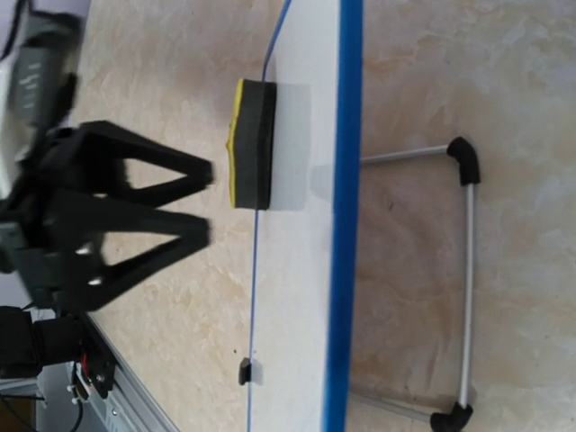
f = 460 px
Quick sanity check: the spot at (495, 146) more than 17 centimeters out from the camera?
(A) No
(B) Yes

B

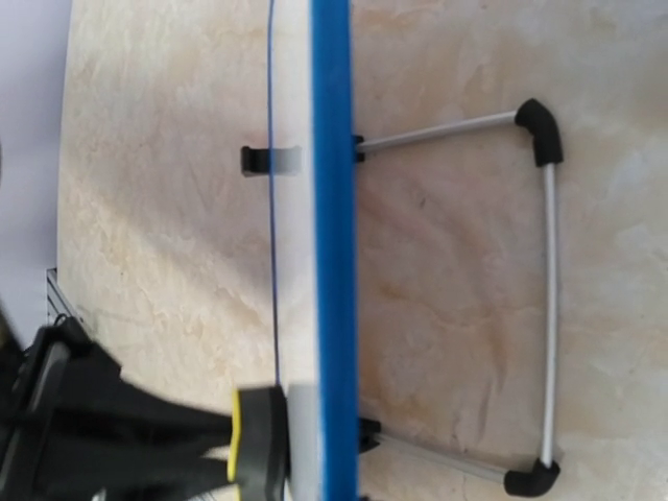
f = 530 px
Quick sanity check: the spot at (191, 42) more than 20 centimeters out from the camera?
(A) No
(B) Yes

B

